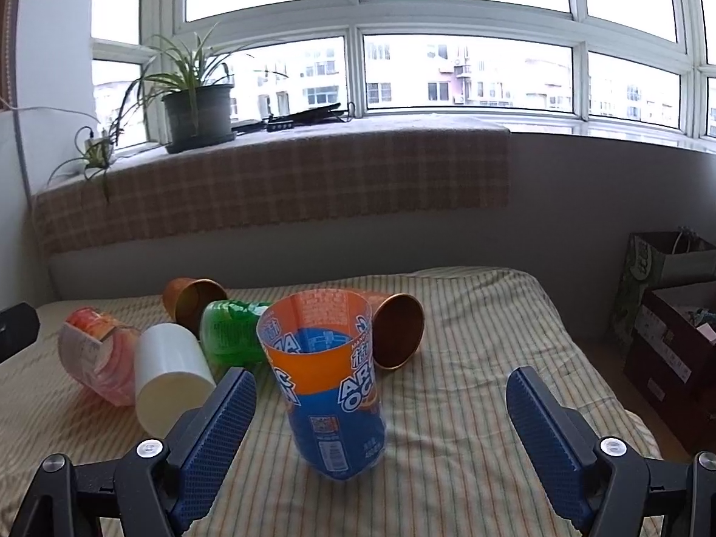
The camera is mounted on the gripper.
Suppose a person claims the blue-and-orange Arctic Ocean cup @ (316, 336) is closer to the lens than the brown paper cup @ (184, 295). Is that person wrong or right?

Right

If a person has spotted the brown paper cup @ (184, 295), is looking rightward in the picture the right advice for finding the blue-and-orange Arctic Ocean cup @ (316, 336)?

Yes

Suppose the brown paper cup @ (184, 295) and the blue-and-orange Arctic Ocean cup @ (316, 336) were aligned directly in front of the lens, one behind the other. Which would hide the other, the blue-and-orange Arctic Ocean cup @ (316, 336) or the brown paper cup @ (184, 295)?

The blue-and-orange Arctic Ocean cup

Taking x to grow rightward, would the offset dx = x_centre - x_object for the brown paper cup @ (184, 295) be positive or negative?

Positive

